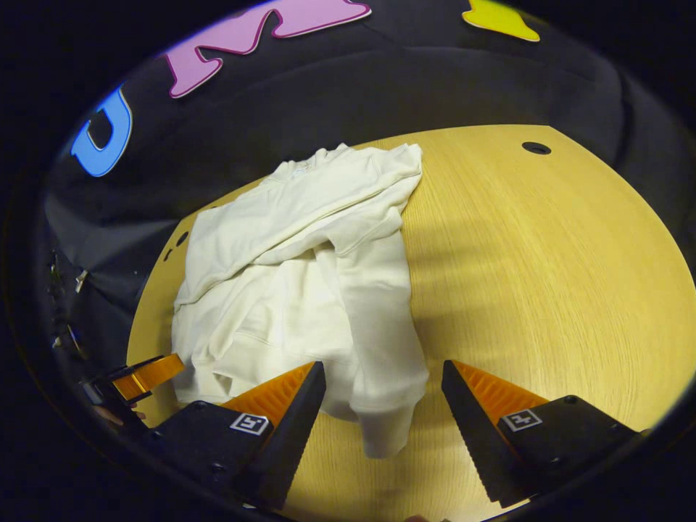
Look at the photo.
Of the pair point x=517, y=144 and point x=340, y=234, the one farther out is point x=517, y=144.
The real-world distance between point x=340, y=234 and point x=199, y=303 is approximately 10.6 inches.
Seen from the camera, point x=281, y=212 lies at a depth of 13.7 inches.
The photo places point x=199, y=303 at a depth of 12.3 inches.
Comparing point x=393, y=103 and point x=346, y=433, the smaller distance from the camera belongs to point x=346, y=433.
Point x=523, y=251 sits 7.2 inches from the camera.
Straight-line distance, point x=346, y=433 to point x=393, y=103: 21.8 inches.
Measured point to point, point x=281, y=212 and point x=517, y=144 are 17.3 inches apart.
